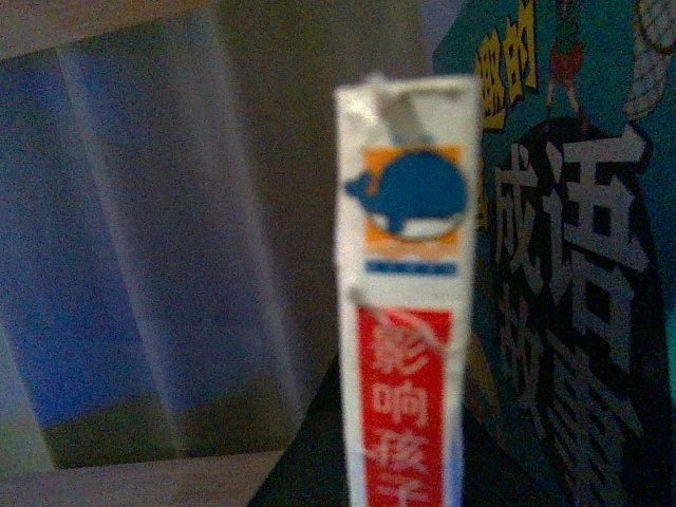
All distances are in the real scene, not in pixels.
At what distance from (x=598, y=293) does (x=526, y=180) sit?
4.0 centimetres

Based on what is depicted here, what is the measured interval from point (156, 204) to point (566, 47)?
396mm

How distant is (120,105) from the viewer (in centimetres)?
38.5

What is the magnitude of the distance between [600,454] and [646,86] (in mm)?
72

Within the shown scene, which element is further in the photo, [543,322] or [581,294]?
[543,322]

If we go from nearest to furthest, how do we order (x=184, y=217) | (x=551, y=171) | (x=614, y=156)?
(x=614, y=156) → (x=551, y=171) → (x=184, y=217)

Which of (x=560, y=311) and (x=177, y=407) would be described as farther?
(x=177, y=407)

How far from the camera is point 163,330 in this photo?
0.448 m

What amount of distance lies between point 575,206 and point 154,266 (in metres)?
0.417

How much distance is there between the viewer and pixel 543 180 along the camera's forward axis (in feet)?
0.328

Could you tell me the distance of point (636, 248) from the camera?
0.069 meters

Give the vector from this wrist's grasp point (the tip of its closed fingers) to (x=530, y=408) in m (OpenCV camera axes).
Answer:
(0.049, 0.023, 0.024)

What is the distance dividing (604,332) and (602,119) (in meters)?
0.040

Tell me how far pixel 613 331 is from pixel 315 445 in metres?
0.059

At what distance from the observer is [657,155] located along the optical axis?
0.203ft

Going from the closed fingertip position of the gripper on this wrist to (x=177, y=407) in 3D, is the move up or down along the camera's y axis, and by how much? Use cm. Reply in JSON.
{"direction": "down", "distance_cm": 14.2}

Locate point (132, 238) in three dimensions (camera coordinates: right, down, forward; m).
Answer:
(-0.207, -0.022, 0.424)

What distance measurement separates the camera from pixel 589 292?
8.5 cm

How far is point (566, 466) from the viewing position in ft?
0.343

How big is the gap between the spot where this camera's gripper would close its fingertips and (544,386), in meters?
0.051

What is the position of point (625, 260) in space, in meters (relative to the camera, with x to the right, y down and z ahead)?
(0.050, 0.000, 0.072)

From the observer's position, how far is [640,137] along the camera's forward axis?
0.213 feet

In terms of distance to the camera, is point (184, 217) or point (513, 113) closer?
point (513, 113)

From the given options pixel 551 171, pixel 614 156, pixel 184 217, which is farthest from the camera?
pixel 184 217

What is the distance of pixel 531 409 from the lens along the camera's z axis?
124 mm

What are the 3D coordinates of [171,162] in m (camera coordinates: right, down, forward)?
(-0.157, -0.092, 0.398)

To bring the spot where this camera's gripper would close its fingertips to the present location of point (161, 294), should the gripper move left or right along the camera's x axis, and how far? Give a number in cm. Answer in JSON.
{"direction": "left", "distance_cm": 19.3}
